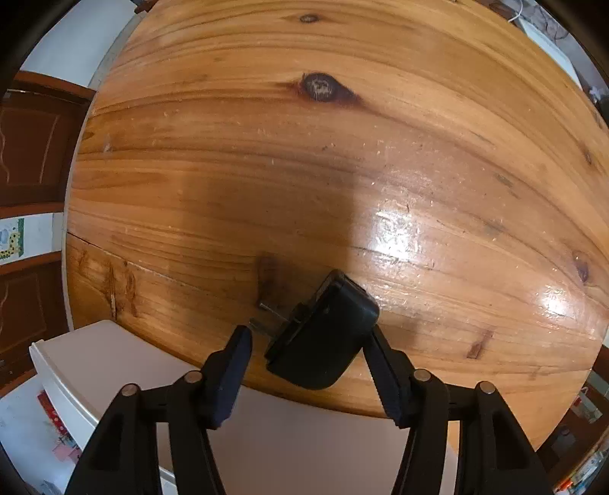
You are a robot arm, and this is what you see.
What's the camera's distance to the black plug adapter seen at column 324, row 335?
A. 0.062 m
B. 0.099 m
B. 0.099 m
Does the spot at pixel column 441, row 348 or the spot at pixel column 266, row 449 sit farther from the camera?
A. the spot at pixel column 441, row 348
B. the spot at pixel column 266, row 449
A. the spot at pixel column 441, row 348
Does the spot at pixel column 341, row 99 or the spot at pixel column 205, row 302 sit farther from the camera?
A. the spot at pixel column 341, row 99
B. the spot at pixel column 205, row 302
B. the spot at pixel column 205, row 302
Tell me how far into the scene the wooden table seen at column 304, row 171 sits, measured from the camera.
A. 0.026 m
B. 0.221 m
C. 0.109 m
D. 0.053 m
C. 0.109 m
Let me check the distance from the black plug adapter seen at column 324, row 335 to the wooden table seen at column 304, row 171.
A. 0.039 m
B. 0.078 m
B. 0.078 m
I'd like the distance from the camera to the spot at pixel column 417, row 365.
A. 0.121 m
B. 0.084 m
A. 0.121 m
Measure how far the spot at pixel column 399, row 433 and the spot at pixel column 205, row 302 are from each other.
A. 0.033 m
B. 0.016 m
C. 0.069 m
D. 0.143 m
D. 0.143 m
